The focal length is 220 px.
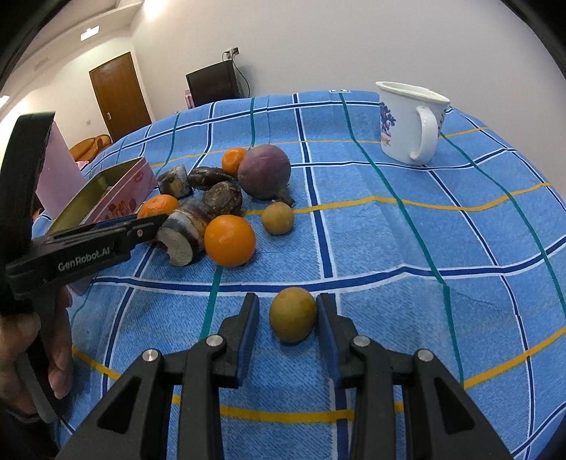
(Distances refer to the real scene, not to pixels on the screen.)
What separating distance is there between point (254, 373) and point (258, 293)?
0.052 metres

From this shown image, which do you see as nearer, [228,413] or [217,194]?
[228,413]

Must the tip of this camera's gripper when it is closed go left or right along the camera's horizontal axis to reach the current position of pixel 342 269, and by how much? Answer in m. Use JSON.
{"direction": "right", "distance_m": 0.036}

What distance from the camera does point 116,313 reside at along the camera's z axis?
12.8 cm

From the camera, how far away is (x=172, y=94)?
2187mm

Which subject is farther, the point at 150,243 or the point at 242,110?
the point at 242,110

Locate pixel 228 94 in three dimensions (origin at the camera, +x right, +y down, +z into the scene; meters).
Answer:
(-0.476, -1.239, 1.443)

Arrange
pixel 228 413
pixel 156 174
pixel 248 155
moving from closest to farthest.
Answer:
pixel 228 413, pixel 248 155, pixel 156 174

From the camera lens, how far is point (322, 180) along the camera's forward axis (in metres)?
0.214

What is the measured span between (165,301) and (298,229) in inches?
4.61

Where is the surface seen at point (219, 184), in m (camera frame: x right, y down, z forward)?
(-0.059, -0.053, 0.184)

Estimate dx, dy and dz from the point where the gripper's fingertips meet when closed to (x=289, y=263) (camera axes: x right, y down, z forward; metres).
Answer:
(0.002, -0.023, 0.022)

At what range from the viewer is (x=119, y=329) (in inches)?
4.67

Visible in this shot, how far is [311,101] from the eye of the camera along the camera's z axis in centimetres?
29.6

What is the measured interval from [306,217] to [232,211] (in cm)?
6.2

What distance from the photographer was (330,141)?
0.933 feet

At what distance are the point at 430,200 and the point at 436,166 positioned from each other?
89 millimetres

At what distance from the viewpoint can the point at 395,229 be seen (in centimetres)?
15.1

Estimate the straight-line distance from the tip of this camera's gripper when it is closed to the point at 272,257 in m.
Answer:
0.040

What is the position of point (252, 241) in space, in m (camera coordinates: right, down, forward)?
(-0.022, -0.002, 0.143)

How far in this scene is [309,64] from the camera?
1006mm

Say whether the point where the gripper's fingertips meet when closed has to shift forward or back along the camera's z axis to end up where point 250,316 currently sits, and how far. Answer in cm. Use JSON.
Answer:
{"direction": "back", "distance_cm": 3.3}

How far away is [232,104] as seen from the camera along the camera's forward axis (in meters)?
0.320

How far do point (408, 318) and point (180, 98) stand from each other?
317.6 centimetres

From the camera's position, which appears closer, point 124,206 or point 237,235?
point 237,235

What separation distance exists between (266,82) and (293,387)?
5.786 ft

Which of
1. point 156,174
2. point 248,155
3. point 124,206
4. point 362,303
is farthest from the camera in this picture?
point 156,174
